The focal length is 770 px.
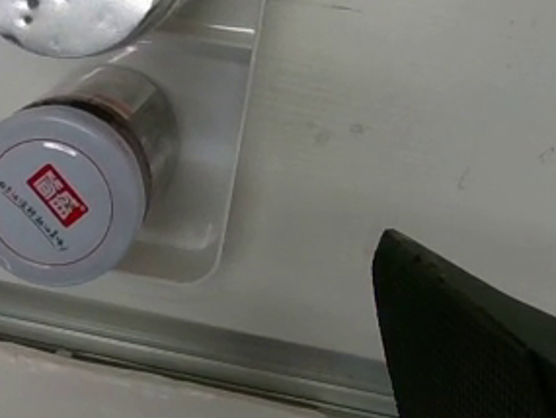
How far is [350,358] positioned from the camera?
374 millimetres

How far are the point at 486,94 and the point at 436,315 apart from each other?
9.02 inches

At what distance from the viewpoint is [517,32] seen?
32.2 cm

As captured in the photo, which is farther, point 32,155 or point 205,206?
point 205,206

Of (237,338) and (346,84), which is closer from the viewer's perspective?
(346,84)

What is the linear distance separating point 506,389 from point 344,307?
26.8 cm

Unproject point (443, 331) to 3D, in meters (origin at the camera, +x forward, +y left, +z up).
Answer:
(0.116, -0.024, -0.018)

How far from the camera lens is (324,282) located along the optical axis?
1.181 ft

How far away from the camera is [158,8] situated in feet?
0.58

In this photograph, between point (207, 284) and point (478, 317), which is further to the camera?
point (207, 284)

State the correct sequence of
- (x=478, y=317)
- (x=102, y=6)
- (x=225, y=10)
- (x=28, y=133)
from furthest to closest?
(x=225, y=10) > (x=28, y=133) > (x=102, y=6) > (x=478, y=317)

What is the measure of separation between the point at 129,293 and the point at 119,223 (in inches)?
4.91

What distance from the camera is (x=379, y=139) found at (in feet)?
1.11

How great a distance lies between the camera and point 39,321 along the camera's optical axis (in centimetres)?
37.4

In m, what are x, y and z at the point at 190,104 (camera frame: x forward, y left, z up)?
(0.330, 0.039, 0.046)

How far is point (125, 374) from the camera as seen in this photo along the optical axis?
37.7cm

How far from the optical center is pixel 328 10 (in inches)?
12.64

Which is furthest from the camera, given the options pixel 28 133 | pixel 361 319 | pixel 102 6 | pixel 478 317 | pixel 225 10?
pixel 361 319

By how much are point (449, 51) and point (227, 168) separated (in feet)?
0.35

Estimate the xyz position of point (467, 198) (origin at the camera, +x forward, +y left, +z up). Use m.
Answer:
(0.345, -0.081, 0.005)

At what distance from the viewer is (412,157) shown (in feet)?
1.11

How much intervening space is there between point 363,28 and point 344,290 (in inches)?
4.67

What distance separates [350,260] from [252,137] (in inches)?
2.83
